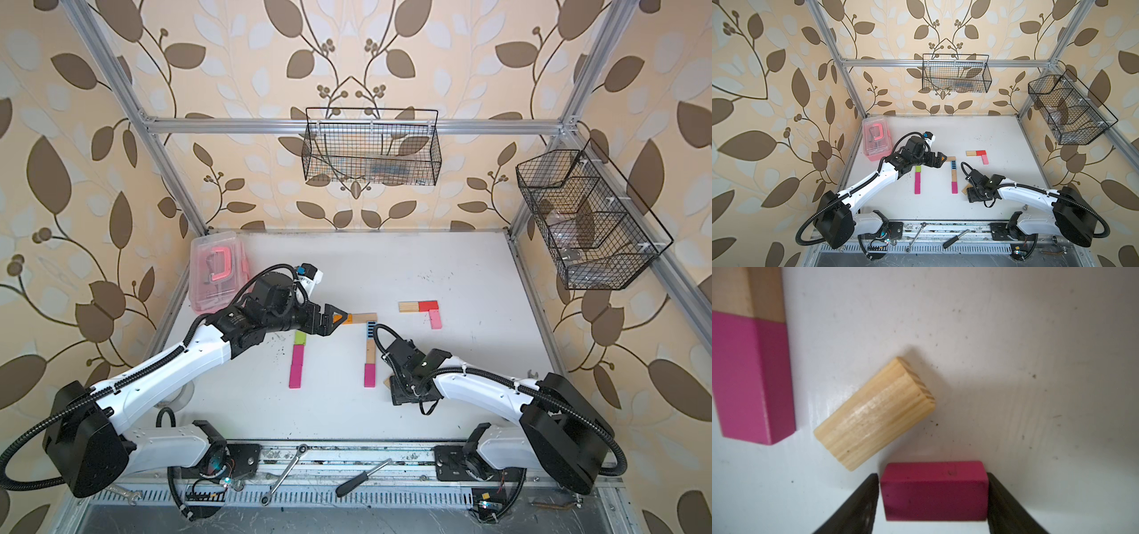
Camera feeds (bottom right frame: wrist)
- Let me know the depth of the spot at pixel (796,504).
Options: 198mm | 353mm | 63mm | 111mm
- 111mm
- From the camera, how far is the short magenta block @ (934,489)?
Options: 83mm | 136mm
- 83mm
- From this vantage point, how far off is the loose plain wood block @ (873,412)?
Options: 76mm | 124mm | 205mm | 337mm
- 76mm
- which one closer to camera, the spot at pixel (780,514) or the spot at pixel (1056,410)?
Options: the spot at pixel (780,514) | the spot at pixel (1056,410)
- the spot at pixel (1056,410)
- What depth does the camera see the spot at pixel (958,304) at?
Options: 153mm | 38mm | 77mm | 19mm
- 77mm
